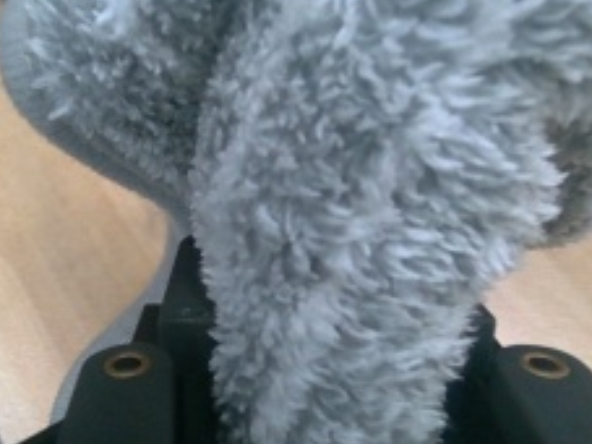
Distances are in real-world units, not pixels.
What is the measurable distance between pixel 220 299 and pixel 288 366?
1.3 centimetres

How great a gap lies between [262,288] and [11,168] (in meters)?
0.144

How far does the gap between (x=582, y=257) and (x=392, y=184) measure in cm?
12.4

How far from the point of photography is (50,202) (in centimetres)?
17.5

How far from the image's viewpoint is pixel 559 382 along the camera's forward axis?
7.1cm

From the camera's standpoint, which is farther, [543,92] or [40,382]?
[40,382]

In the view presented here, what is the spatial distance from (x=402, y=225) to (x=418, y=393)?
0.071 ft

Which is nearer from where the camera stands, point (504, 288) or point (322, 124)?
point (322, 124)

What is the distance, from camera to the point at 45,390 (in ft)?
0.494

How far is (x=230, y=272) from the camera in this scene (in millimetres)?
73

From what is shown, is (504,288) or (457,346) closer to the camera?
(457,346)

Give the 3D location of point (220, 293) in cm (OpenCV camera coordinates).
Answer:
(-1.0, 1.0, 7.5)

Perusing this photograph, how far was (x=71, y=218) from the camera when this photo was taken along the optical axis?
0.173 m

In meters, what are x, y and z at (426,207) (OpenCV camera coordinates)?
(0.014, -0.002, 0.065)

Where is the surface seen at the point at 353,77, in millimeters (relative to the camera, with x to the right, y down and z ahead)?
(6, -16, 64)

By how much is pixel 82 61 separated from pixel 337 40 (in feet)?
0.116

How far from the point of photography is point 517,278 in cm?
16.3

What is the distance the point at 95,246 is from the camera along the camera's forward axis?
169mm

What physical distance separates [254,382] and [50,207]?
12.7 cm

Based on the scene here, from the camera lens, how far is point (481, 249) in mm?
66

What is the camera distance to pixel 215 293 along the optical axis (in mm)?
76
